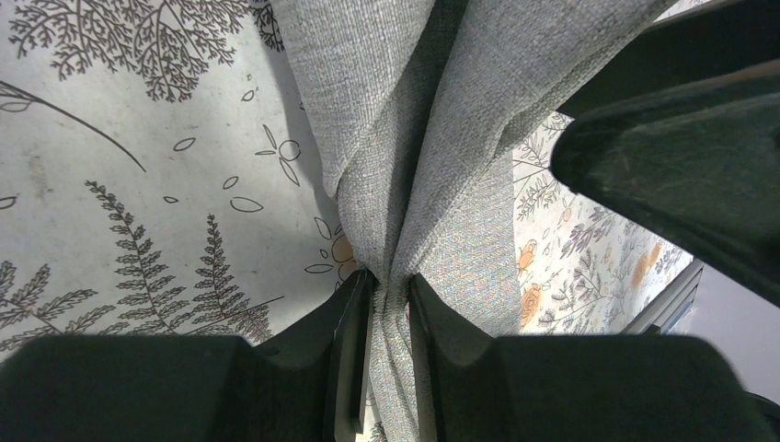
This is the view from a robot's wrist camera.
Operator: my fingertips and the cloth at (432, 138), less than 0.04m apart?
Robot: No
